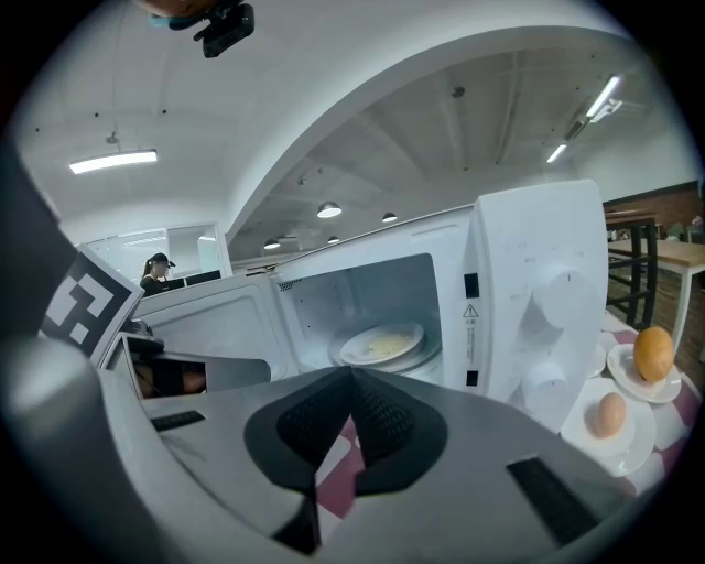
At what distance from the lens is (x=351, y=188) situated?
12.206 ft

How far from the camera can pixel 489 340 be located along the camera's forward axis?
4.14 inches

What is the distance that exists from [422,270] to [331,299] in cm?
25.0

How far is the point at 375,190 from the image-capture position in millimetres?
3964

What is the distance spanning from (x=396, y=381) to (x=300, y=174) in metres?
3.54

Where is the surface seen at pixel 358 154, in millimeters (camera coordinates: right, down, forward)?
(152, -2341, 2583)

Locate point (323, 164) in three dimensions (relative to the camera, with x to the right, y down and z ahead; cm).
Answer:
(-50.3, -221.5, 269.9)

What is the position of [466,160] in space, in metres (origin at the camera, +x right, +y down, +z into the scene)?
(2.608, -2.759, 2.765)

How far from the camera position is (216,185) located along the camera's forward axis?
235.5 centimetres

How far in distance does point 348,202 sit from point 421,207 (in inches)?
76.36

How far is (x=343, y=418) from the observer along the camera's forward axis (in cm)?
9.0

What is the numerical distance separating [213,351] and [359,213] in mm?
5069

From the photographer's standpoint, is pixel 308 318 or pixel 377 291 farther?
pixel 377 291

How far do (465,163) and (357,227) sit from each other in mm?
3364

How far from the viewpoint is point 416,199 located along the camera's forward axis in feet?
12.82

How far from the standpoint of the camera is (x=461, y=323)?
0.448ft

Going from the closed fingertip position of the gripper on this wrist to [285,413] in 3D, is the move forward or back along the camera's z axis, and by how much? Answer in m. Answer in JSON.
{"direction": "back", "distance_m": 0.052}

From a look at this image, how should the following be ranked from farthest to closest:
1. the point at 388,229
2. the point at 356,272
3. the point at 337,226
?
the point at 337,226 → the point at 356,272 → the point at 388,229

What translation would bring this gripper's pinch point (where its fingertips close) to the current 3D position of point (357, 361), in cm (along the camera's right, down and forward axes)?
(1.9, 8.0, 15.8)

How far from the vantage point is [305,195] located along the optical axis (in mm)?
3562

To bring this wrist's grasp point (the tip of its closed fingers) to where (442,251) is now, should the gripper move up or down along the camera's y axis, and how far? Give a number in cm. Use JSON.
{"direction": "up", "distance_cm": 8.1}

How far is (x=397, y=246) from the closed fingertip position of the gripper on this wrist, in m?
0.12

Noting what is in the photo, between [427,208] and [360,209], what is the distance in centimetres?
190.1

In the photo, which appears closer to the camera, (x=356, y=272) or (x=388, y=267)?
(x=388, y=267)

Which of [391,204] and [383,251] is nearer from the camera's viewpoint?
[383,251]

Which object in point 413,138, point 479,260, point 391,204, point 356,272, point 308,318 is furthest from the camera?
point 391,204

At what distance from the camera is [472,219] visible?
0.11m
